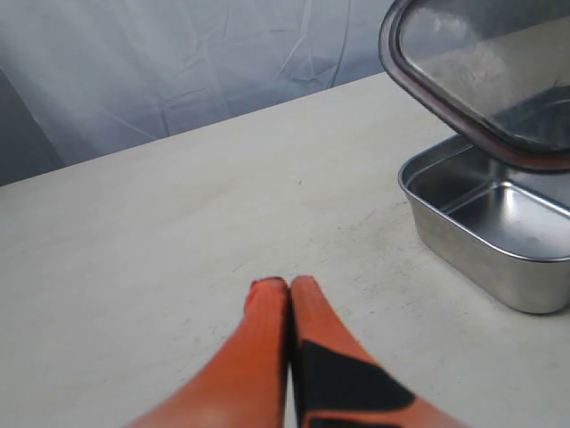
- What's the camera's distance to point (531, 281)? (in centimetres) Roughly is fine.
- 27 centimetres
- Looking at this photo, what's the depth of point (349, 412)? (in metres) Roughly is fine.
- 0.06 metres
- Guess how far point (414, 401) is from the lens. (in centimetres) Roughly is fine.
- 6 centimetres
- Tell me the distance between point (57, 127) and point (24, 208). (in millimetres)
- 169 millimetres
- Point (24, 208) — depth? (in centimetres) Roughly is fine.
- 61 centimetres
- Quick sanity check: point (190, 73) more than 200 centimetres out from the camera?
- No
